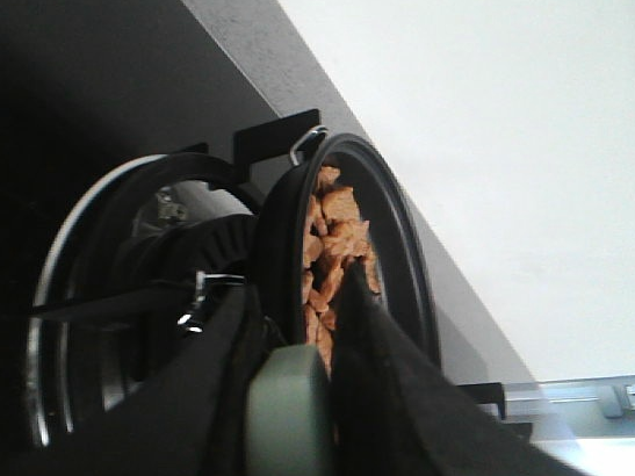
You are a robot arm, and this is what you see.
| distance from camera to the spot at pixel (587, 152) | 21.5in |
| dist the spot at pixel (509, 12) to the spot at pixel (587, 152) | 7.9in |
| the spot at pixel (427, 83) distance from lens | 18.8in |
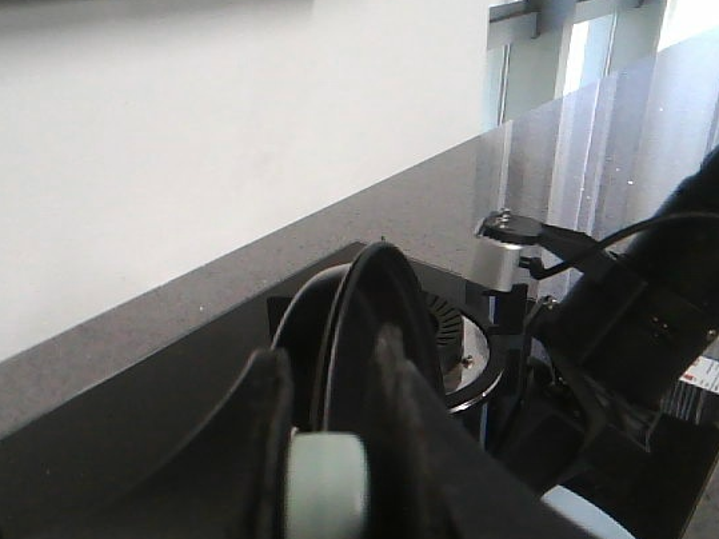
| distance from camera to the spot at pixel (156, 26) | 23.3in |
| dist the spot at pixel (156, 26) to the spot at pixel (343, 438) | 22.9in |
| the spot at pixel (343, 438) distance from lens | 3.9in |
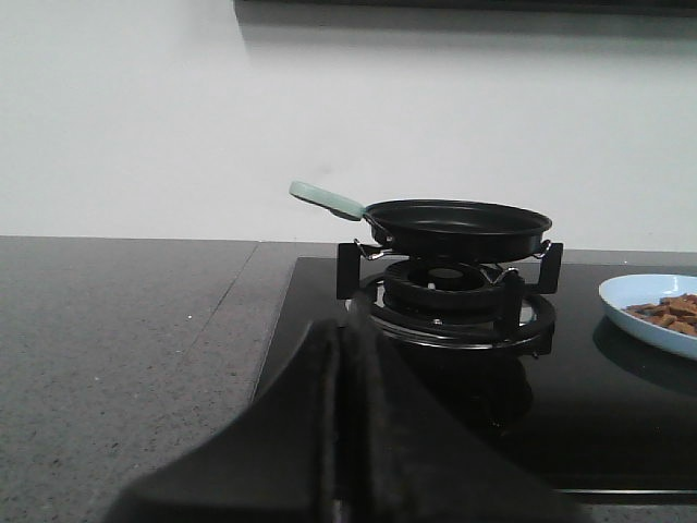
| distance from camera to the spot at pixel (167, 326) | 17.9in |
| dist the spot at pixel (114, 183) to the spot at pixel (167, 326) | 13.8in |
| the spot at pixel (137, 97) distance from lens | 27.4in |
